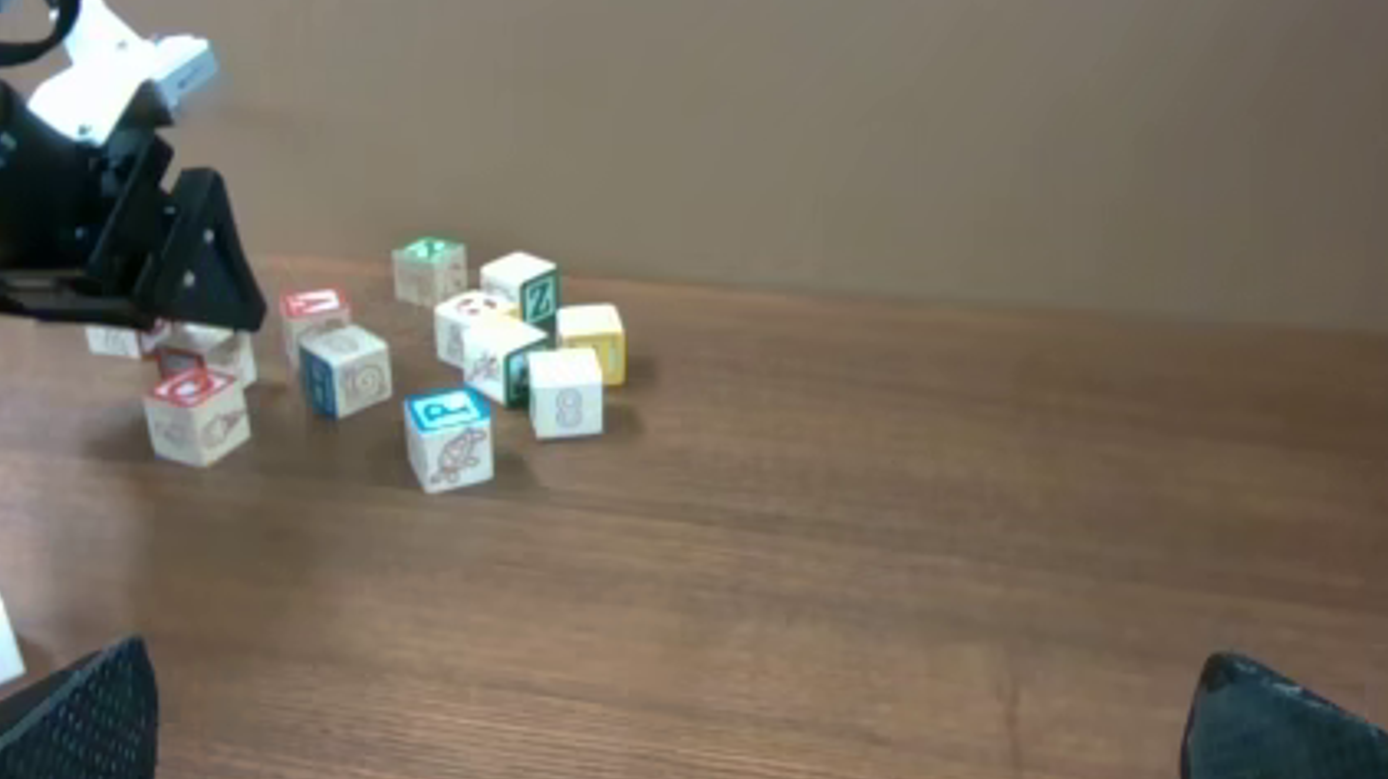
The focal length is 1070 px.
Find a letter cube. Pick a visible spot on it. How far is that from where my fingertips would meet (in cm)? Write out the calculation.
Where the fingertips would meet: at (668, 704), depth ≈ 9.5 cm
Letter cube: at (195, 402), depth ≈ 44.0 cm
Ahead = object depth − fingertip depth = 44.0 − 9.5 = 34.5 cm
Right of the fingertips ≈ -19.6 cm
Down from the fingertips ≈ 0.2 cm
Distance = √(ahead² + right² + down²) = √(34.5² + (-19.6)² + 0.2²) = 39.7 cm
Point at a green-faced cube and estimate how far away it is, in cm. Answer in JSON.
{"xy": [524, 281], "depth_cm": 54.9}
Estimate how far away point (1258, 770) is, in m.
0.084
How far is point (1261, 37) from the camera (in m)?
0.549
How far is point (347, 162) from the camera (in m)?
0.645
